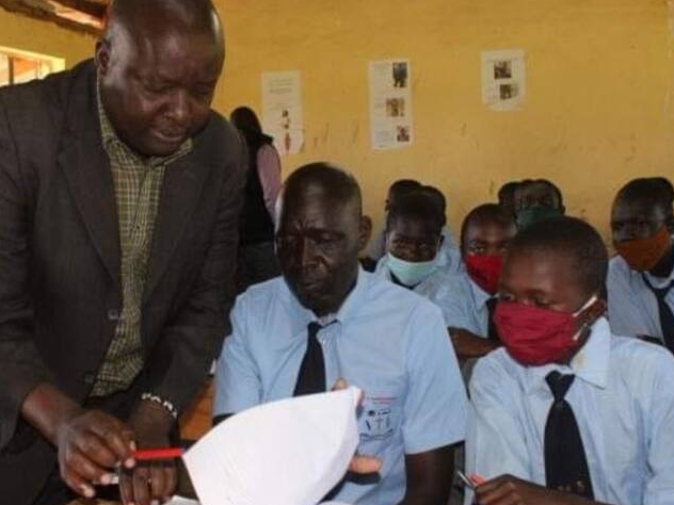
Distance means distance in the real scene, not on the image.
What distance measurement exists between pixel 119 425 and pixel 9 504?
21.3 inches

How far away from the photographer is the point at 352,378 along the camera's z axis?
67.2 inches

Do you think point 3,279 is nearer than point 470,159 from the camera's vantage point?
Yes

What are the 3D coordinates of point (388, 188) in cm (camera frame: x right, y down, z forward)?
(39, -49, 626)

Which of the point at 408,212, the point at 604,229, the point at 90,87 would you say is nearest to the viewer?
the point at 90,87

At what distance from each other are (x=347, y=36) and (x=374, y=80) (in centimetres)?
39

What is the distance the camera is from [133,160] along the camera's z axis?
1.47 metres

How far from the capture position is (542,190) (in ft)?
17.1

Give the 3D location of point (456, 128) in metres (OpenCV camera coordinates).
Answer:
(0.89, -0.92, 6.18)

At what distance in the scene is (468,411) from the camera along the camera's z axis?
1729 millimetres

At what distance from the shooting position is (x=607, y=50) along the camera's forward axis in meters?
5.89

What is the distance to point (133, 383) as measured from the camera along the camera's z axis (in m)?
1.63

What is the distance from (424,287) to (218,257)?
1.68m

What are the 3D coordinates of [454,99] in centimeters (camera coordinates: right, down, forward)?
(87, -113, 615)

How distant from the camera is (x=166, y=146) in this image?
1.30 metres

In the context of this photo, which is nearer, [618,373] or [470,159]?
[618,373]

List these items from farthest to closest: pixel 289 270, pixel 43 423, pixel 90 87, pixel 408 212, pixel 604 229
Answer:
1. pixel 604 229
2. pixel 408 212
3. pixel 289 270
4. pixel 90 87
5. pixel 43 423

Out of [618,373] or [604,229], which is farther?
[604,229]

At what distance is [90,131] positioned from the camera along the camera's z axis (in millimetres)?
1419

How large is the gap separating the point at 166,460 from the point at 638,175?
540 centimetres

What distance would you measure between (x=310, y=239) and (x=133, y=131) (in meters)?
0.58

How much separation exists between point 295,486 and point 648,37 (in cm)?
563

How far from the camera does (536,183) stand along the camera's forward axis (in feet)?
17.4
